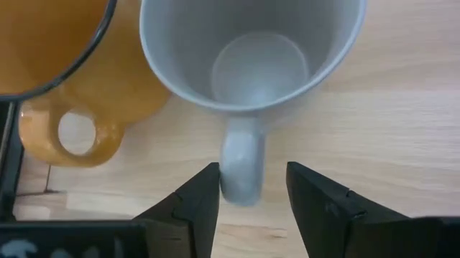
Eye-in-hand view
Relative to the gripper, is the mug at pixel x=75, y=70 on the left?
Yes

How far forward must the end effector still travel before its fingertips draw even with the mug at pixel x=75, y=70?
Approximately 1.8 centimeters

